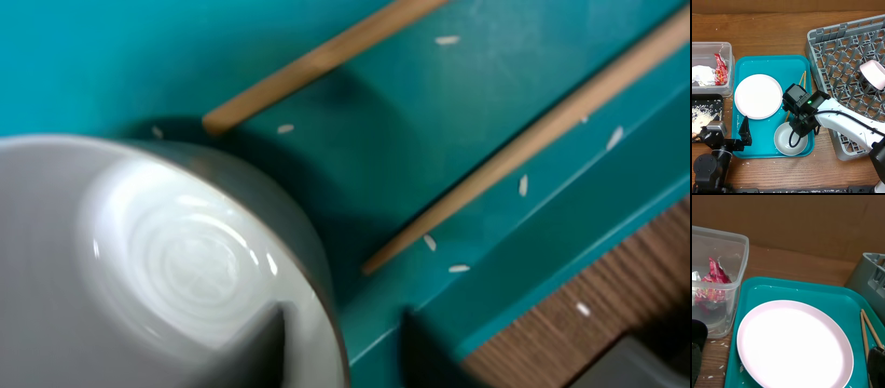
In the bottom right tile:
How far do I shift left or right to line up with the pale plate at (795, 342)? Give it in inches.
right by 0.7 in
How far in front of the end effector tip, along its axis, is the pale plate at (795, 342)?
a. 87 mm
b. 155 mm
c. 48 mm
b. 155 mm
